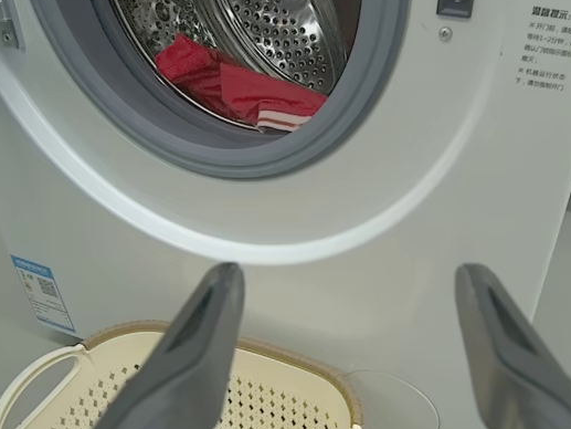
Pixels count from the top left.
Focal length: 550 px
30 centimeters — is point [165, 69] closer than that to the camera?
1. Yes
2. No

2

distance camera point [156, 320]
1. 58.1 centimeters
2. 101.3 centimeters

1

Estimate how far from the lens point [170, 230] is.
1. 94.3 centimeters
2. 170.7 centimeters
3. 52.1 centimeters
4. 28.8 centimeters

3

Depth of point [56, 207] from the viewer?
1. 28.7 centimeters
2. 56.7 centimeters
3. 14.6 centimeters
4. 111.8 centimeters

2

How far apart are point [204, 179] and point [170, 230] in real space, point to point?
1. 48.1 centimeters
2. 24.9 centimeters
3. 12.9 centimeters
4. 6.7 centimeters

4

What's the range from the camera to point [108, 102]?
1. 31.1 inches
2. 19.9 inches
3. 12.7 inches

2

